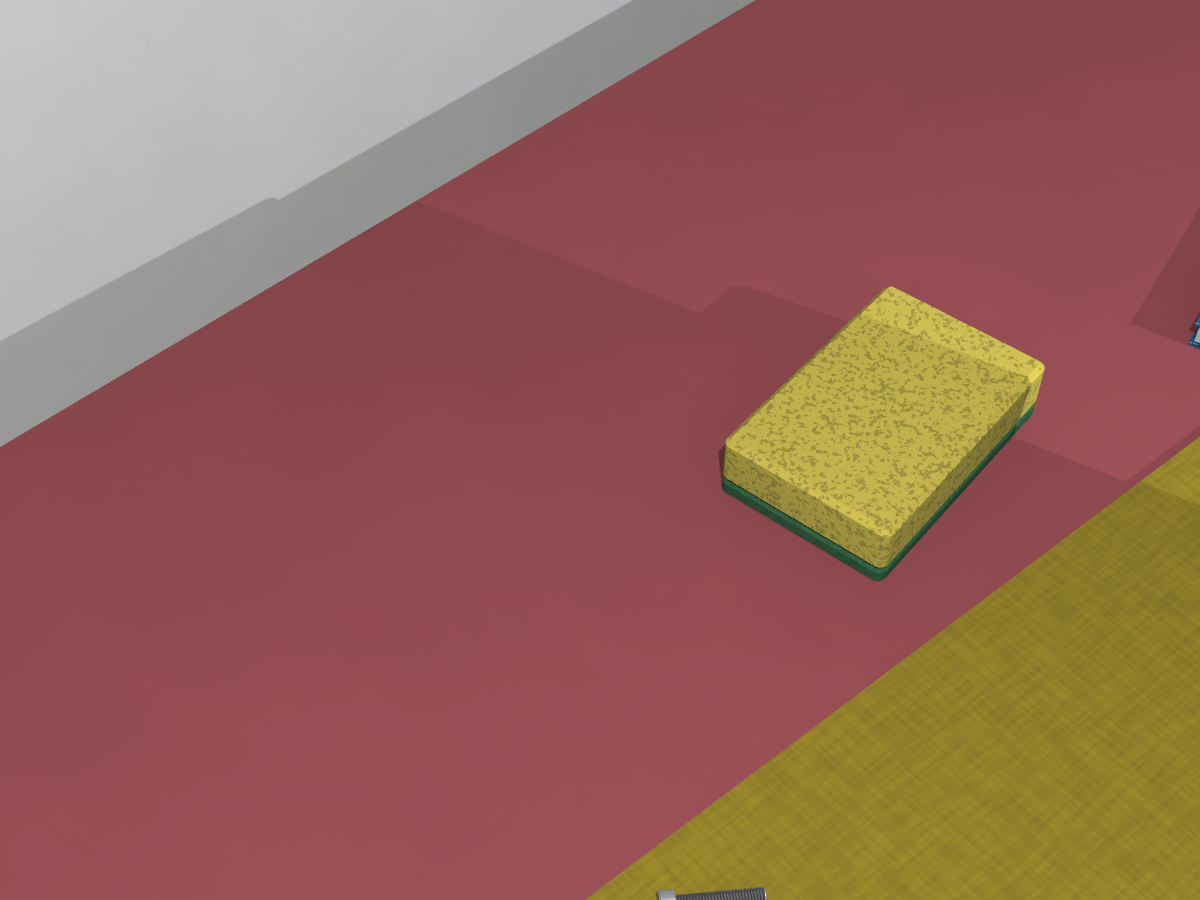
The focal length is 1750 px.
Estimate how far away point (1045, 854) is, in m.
0.50
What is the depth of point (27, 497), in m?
0.60
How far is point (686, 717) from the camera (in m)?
0.54
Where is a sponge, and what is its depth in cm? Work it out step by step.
Location: (881, 431)
Endpoints: (809, 360), (959, 495)
Size in pixels = √((959 - 809)² + (495 - 360)²) = 202 px
Actual size ≈ 6.9 cm
Distance = focal length · actual size / size in pixels = 1750 · 6.9 / 202 = 59.8 cm
